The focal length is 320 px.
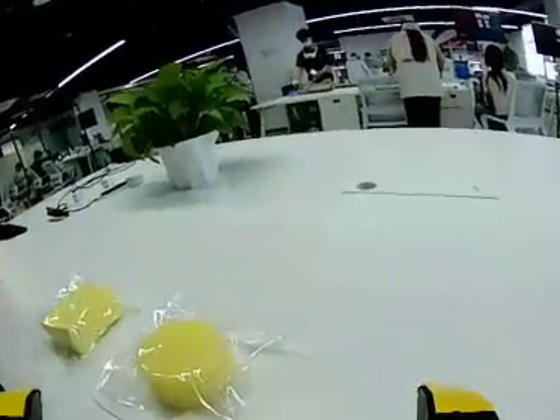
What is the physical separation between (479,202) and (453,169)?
0.170 metres

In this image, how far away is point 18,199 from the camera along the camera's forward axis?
13.507 feet

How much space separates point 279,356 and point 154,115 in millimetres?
635

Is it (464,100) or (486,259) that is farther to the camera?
(464,100)

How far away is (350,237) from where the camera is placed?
0.427 metres

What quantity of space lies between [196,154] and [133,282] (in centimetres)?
41.9

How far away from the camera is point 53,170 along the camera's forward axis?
15.117 feet

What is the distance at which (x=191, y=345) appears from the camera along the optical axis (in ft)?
0.755

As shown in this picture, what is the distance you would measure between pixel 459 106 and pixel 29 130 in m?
6.729

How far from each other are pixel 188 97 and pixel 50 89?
235.99 inches

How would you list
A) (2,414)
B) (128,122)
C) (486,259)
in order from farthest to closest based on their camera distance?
(128,122) → (486,259) → (2,414)

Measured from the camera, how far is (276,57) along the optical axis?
504.1cm

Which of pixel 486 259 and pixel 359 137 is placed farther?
pixel 359 137

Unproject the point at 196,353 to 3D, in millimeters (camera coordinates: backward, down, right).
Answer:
(-222, 111, -63)

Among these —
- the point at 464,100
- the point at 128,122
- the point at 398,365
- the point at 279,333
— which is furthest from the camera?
the point at 464,100

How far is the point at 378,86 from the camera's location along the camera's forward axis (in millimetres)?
2903

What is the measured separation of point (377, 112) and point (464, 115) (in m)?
0.878

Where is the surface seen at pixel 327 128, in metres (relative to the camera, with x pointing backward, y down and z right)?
(-3.083, -0.814, 0.485)

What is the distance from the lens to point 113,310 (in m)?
0.333

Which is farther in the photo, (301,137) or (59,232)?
(301,137)

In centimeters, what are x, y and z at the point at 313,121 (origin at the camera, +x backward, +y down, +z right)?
(-347.4, -100.2, 39.8)

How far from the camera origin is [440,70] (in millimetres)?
2242

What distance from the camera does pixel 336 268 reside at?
0.367m
